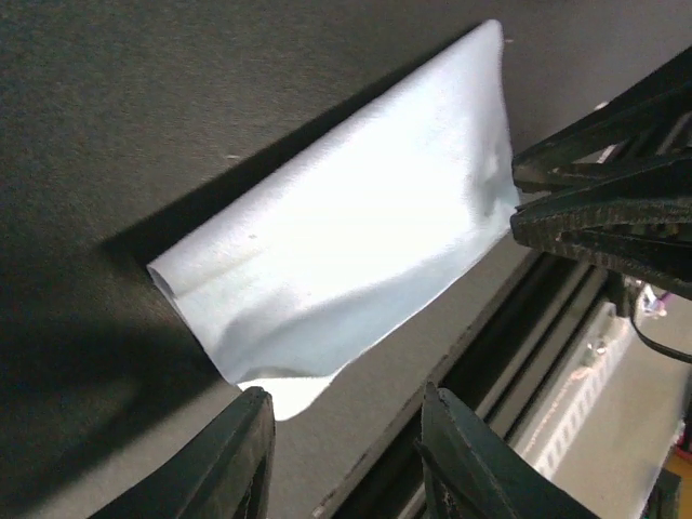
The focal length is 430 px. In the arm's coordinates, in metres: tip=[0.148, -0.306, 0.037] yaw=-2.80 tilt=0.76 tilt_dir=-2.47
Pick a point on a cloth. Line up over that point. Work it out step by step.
Cloth: at (357, 233)
Going straight down, the gripper lands at: (283, 367)
Offset right in the image ≈ 0.027 m
Offset up in the image ≈ 0.034 m
Image right, in the arm's axes = (cos(yaw), sin(yaw)) = (cos(-2.80), sin(-2.80)) = (-0.942, -0.335)
Image up, in the arm's axes = (-sin(yaw), cos(yaw)) = (0.335, -0.942)
Move = offset right × image right + offset up × image up = 0.027 × (-0.942, -0.335) + 0.034 × (0.335, -0.942) = (-0.014, -0.041) m
Target = tip + move = (0.148, -0.306) + (-0.014, -0.041) = (0.134, -0.347) m
Distance to move = √((-0.014)² + (-0.041)²) = 0.043 m
Lined up already (within 0.02 m)? 0.043 ≥ 0.02, so no
